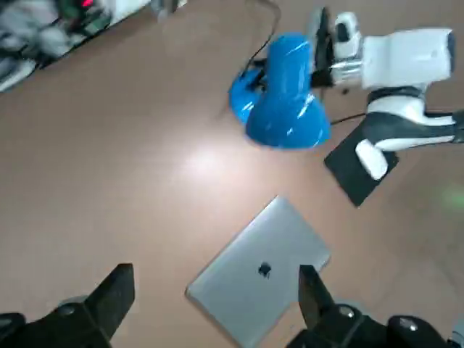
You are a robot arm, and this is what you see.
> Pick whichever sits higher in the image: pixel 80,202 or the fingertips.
Pixel 80,202.
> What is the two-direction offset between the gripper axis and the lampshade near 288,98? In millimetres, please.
72mm to the right, then 124mm up.
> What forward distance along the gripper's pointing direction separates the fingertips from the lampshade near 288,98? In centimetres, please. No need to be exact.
21cm.
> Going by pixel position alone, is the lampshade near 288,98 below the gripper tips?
No.
